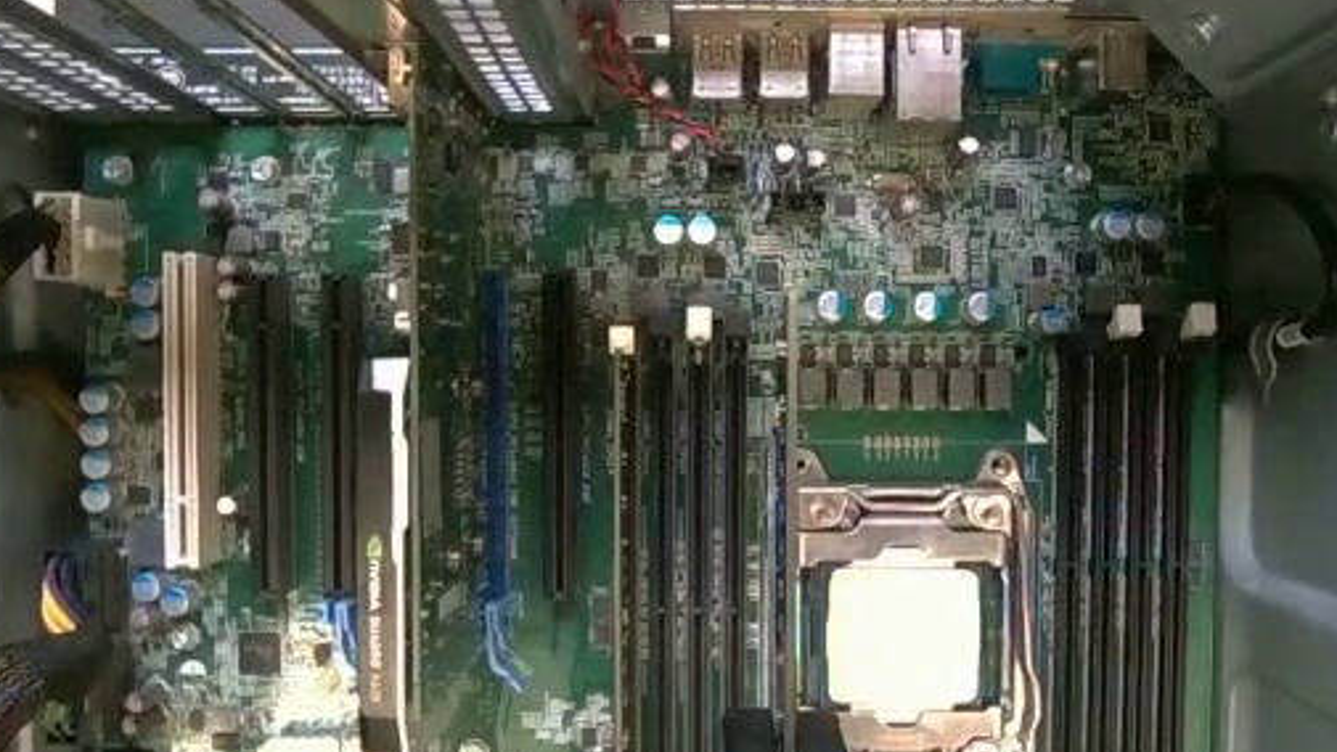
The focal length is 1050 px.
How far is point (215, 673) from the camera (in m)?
0.296
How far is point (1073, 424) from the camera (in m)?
0.292
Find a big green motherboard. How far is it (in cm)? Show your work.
Pixel: (612, 435)
Endpoints: (129, 554), (1214, 419)
Span in pixels = √((1214 − 129)² + (554 − 419)²) = 1093 px
Physical span ≈ 30.8 cm
Depth = focal length × physical span ÷ span in pixels = 1050 × 30.8 ÷ 1093 = 29.6 cm
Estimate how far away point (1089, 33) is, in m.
0.270
